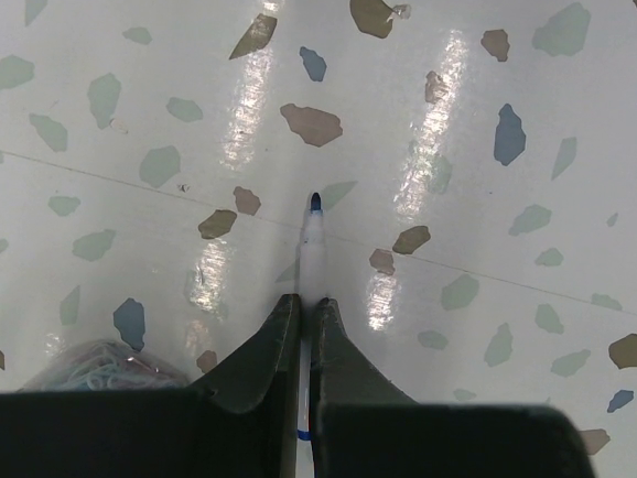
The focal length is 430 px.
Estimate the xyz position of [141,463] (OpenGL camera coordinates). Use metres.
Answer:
(-0.013, -0.016, -0.031)

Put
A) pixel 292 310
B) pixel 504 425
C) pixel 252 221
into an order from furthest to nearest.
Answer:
pixel 252 221 > pixel 292 310 > pixel 504 425

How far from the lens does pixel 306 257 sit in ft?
0.483

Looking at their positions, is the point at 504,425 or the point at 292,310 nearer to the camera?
the point at 504,425

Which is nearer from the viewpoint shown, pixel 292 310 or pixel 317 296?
pixel 292 310

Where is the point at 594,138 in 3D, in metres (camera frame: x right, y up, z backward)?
(0.095, 0.035, -0.143)

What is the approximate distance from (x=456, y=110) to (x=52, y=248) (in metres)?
0.144

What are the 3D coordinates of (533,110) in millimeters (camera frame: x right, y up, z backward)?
(73, 43, -141)

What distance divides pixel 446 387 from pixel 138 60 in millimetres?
156

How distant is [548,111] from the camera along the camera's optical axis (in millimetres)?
141

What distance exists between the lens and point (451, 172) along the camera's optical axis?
0.475 ft

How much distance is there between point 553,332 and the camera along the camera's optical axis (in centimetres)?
15.7

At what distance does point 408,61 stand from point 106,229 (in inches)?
4.54

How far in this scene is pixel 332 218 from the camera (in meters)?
0.147

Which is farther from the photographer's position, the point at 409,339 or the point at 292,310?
the point at 409,339

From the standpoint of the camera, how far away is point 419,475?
30 millimetres

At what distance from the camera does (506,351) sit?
15.8 cm

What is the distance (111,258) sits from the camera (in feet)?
0.489

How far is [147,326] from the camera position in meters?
0.154

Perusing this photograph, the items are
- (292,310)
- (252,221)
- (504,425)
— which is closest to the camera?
(504,425)

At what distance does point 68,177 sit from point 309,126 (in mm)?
81

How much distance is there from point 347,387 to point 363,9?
116 millimetres
